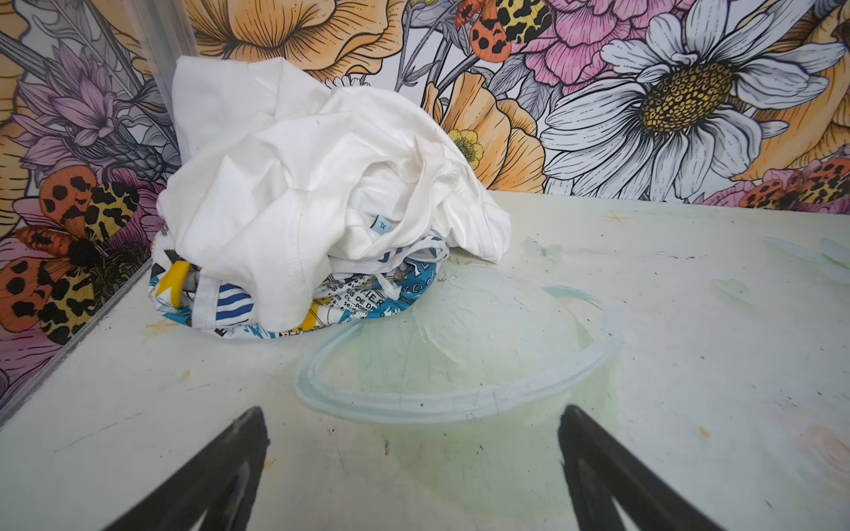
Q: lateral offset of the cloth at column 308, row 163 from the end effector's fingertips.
left by 71 millimetres
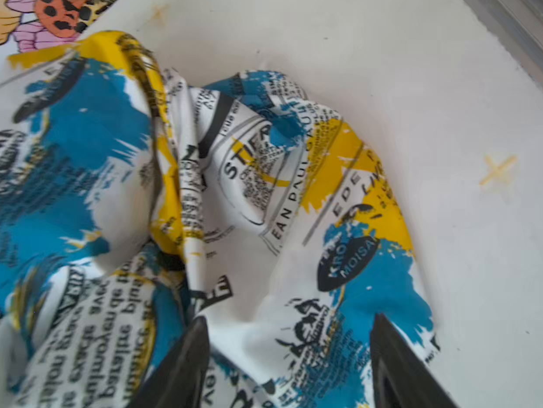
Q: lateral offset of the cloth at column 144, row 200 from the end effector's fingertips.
left by 83 millimetres
